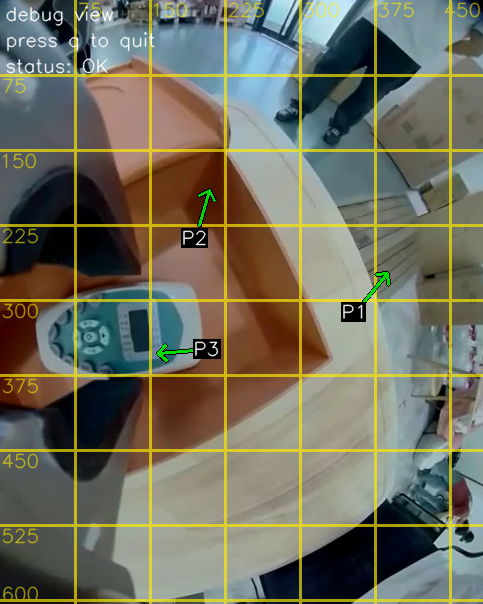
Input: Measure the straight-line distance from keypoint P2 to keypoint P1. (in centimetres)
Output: 130.6
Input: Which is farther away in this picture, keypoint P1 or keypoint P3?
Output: keypoint P1
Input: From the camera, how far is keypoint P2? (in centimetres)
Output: 14.3
